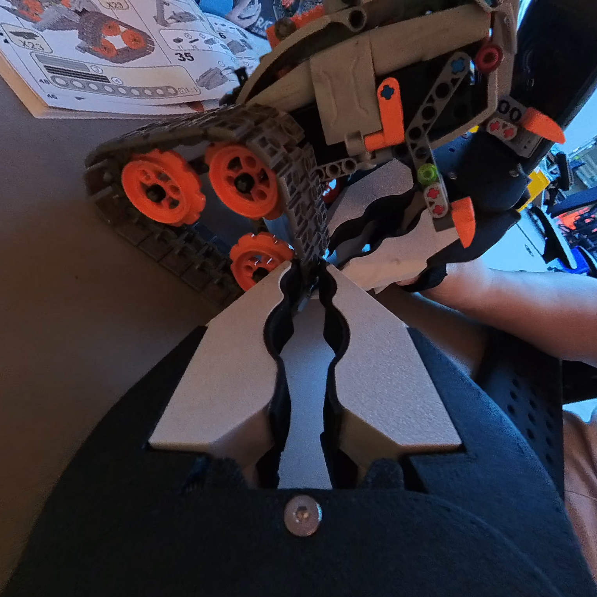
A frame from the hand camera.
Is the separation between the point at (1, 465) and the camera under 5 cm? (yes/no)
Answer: No.
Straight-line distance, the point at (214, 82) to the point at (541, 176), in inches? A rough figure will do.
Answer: 31
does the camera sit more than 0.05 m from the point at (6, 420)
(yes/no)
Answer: Yes.
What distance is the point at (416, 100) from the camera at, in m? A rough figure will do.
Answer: 0.11
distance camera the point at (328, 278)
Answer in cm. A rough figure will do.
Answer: 12
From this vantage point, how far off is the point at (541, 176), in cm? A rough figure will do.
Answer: 70
